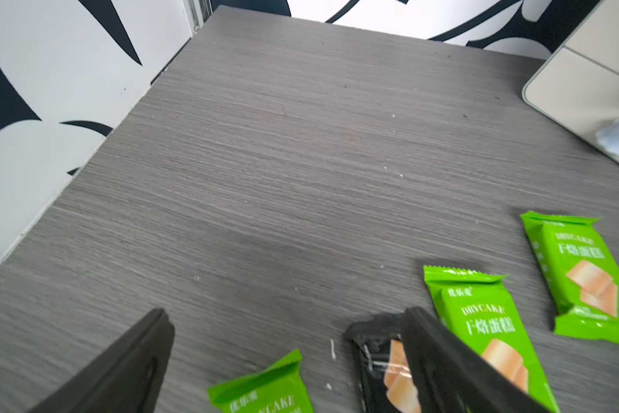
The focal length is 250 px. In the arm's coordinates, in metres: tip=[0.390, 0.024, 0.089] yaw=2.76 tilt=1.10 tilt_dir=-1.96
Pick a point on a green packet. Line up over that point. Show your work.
Green packet: at (266, 388)
Going straight down, the gripper lands at: (275, 346)
Offset right in the picture ≈ -0.006 m
Offset up in the picture ≈ -0.020 m
Picture right, in the arm's axes = (cos(yaw), sin(yaw)) = (cos(2.76), sin(2.76)) = (-0.928, 0.372)
Picture up, in the arm's axes = (-sin(yaw), cos(yaw)) = (-0.372, -0.928)
Move = offset right × picture right + offset up × picture up = -0.006 × (-0.928, 0.372) + (-0.020) × (-0.372, -0.928) = (0.013, 0.016) m
Goal = tip + move = (0.390, 0.024) + (0.013, 0.016) = (0.403, 0.040) m
Distance to move = √(0.013² + 0.016²) = 0.021 m
Already lined up (within 0.02 m)? 0.021 ≥ 0.02, so no
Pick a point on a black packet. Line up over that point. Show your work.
Black packet: at (377, 356)
Going straight down, the gripper lands at: (275, 346)
Offset right in the picture ≈ 0.057 m
Offset up in the picture ≈ -0.005 m
Picture right, in the arm's axes = (cos(yaw), sin(yaw)) = (cos(2.76), sin(2.76)) = (-0.928, 0.372)
Picture up, in the arm's axes = (-sin(yaw), cos(yaw)) = (-0.372, -0.928)
Move = offset right × picture right + offset up × picture up = 0.057 × (-0.928, 0.372) + (-0.005) × (-0.372, -0.928) = (-0.051, 0.026) m
Goal = tip + move = (0.390, 0.024) + (-0.051, 0.026) = (0.339, 0.050) m
Distance to move = √((-0.051)² + 0.026²) = 0.057 m
Already lined up (within 0.02 m)? 0.057 ≥ 0.02, so no
